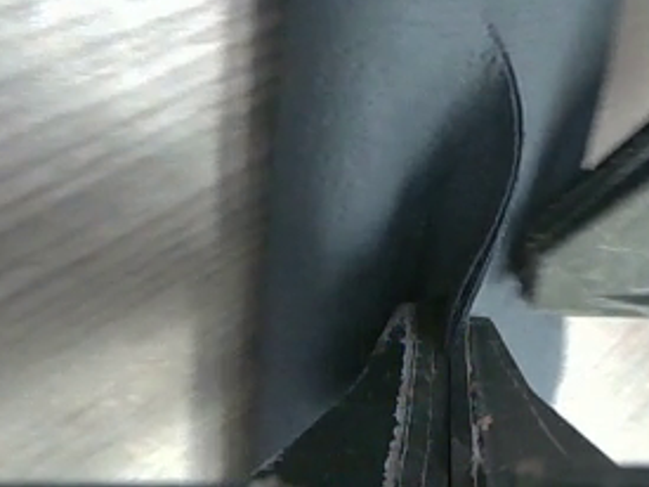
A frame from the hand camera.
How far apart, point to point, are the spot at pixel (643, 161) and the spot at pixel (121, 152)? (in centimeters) Looks like 9.0 centimeters.
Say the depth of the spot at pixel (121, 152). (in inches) Depth: 4.5 inches.
